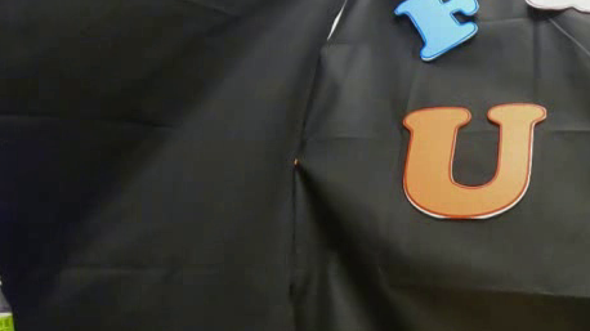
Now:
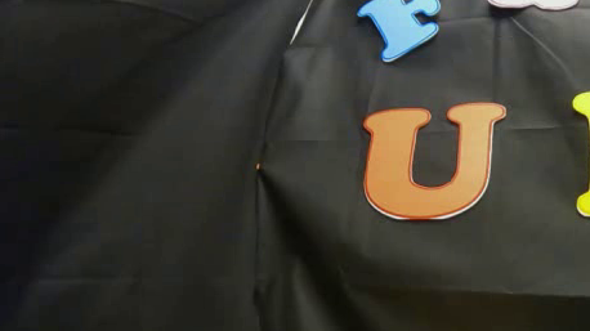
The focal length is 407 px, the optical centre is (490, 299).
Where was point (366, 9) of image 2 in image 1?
[403, 7]
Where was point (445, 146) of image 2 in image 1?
[485, 146]
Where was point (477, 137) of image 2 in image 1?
[517, 137]
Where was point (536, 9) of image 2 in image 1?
[575, 12]
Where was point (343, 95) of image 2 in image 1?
[381, 93]
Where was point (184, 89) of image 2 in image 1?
[221, 83]
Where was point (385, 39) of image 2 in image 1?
[424, 38]
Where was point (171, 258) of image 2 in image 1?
[207, 251]
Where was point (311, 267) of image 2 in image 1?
[348, 263]
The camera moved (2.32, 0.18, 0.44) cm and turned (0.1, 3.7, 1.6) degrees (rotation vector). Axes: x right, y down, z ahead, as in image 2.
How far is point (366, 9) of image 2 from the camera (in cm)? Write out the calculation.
In image 1: (403, 7)
Lens distortion: too large to triangulate
Depth by eye ≈ 82.9 cm
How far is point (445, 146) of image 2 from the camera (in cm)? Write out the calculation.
In image 1: (485, 146)
Lens distortion: too large to triangulate
Depth by eye ≈ 78.0 cm
